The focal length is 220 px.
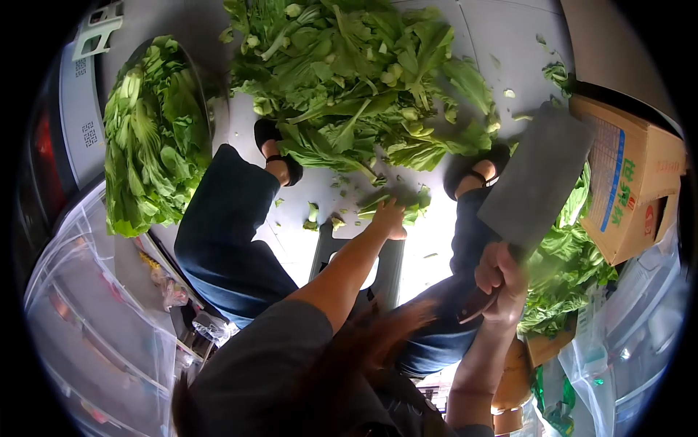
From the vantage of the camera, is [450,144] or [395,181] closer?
[450,144]

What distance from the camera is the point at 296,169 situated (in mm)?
620

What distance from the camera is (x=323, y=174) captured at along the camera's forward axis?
26.26 inches

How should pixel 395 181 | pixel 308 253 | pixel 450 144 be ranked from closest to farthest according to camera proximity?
pixel 450 144 < pixel 395 181 < pixel 308 253

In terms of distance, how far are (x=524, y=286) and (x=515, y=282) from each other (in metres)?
0.016

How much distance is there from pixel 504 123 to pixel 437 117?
0.641ft

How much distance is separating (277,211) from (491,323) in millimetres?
741

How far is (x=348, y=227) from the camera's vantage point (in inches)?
30.22

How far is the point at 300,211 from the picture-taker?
2.470ft

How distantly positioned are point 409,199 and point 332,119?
13.11 inches

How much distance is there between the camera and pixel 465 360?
0.955 ft

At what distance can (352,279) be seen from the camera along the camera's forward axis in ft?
1.221

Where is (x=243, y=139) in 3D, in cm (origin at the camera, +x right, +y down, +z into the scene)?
(-34.8, -26.8, 59.6)

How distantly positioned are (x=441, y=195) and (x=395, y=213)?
191 mm

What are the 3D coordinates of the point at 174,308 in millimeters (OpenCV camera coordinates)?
(-1551, 717, 1341)

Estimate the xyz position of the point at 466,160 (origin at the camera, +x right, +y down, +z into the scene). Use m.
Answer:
(0.296, -0.171, 0.523)

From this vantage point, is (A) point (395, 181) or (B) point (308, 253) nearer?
(A) point (395, 181)

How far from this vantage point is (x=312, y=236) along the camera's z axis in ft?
2.581

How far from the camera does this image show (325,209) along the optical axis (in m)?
0.725

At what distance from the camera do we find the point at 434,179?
0.613 meters

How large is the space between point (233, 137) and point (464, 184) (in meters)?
0.713

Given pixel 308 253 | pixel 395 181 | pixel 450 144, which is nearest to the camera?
pixel 450 144
